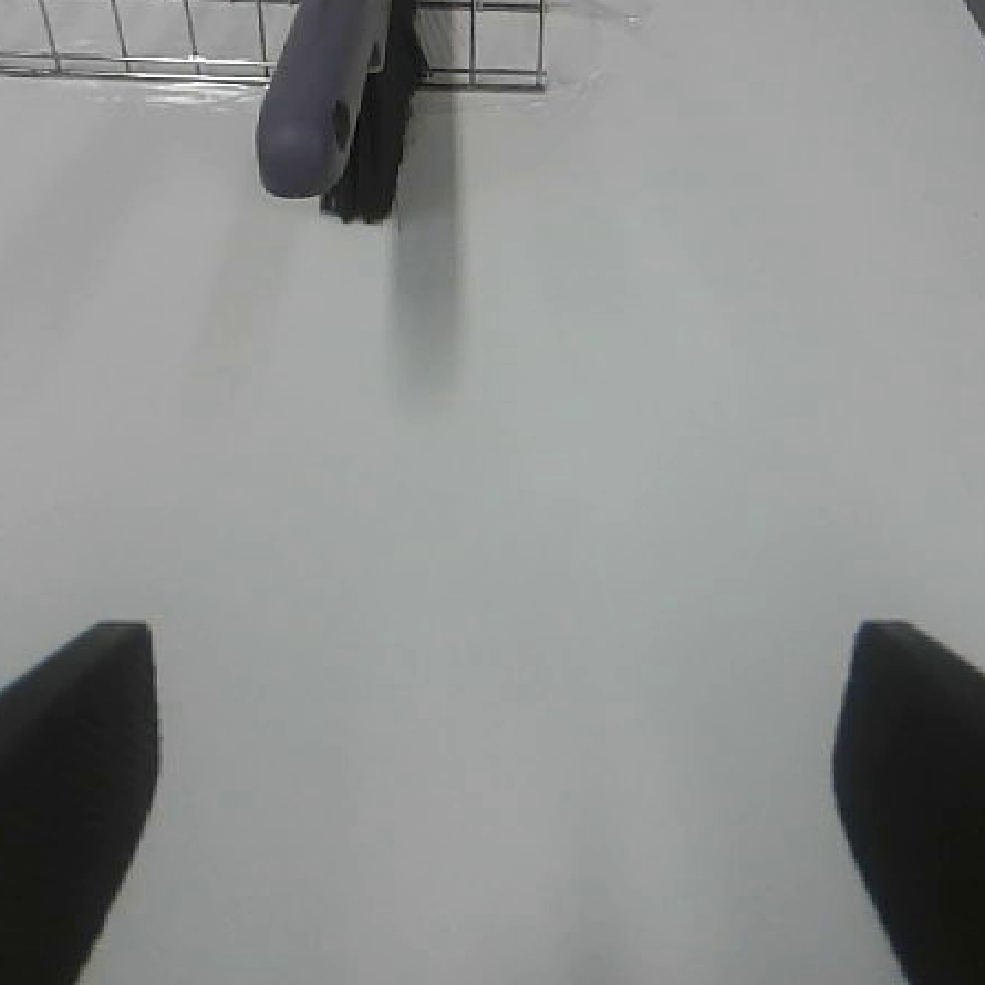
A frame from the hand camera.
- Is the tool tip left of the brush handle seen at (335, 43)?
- No
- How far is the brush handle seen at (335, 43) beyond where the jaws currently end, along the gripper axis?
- About 30 cm
